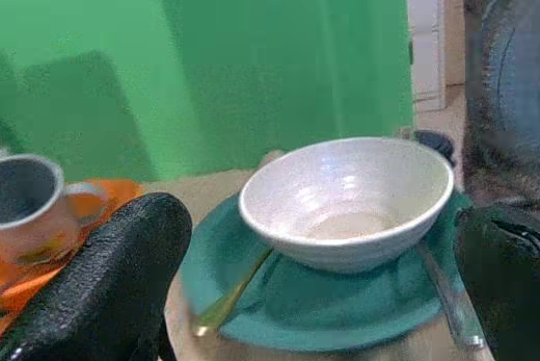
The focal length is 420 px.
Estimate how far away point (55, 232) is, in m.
0.35
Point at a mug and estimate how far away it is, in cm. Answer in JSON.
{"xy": [41, 222], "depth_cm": 33.6}
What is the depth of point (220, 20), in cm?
42.6
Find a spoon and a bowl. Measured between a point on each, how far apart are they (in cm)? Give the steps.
Spoon: pixel (207, 321), depth ≈ 24.5 cm
Bowl: pixel (341, 206), depth ≈ 34.6 cm
Offset across the image ≈ 11.0 cm
Depth offset = 34.6 − 24.5 = 10.1 cm
Straight-line distance = √(offset across the image² + depth offset²) = √(11.0² + 10.1²) = 14.9 cm
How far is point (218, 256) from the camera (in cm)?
31.8
